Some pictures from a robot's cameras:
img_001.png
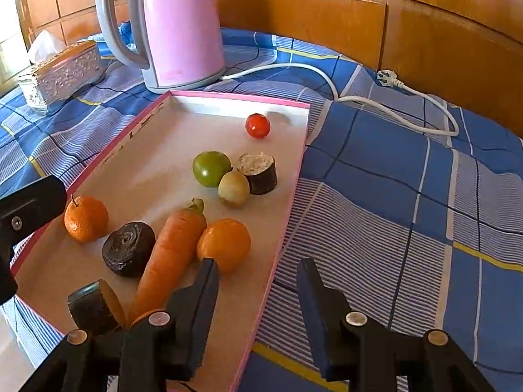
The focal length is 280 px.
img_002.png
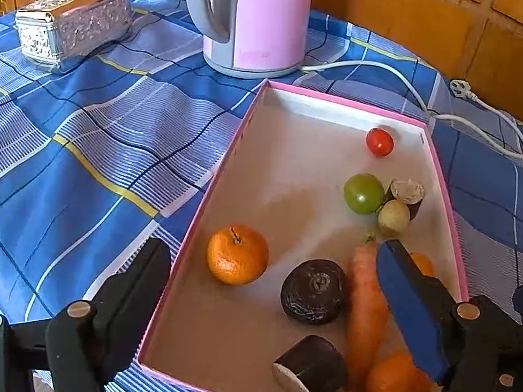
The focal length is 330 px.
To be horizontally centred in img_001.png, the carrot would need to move right.
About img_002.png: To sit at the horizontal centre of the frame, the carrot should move left.
